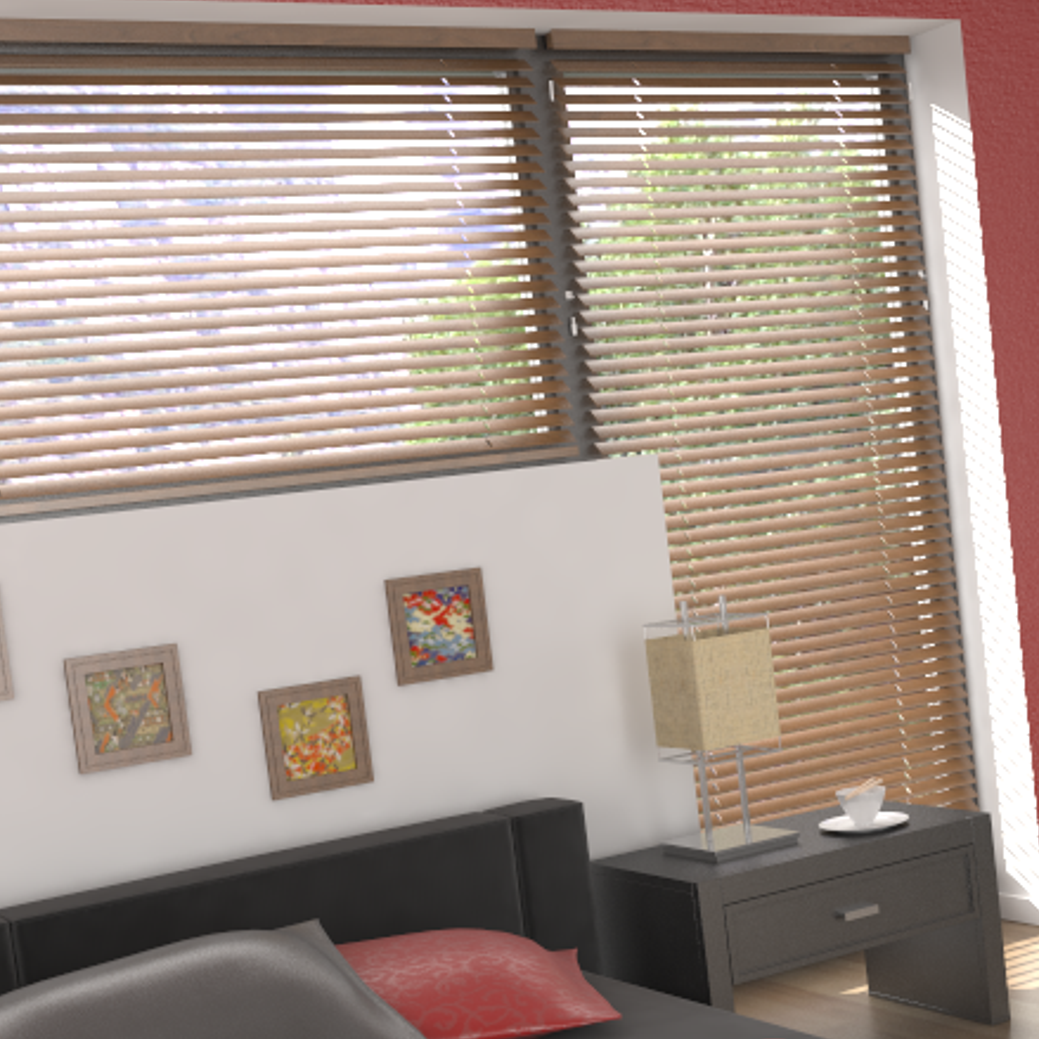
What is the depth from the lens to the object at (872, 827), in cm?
416.0
